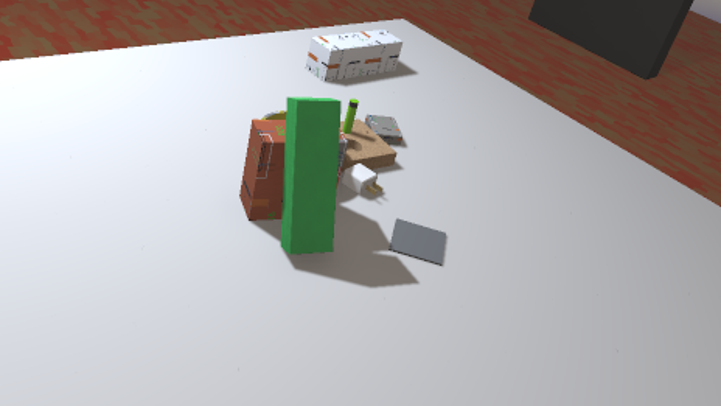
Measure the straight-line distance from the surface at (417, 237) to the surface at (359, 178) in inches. 4
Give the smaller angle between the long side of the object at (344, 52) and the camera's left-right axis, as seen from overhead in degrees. 41
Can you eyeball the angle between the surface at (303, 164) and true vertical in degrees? 24
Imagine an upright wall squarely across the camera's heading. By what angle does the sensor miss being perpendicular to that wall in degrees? 56
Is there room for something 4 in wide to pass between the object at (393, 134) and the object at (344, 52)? yes
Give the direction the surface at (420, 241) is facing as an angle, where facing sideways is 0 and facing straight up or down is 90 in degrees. 90
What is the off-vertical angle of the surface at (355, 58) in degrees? 0
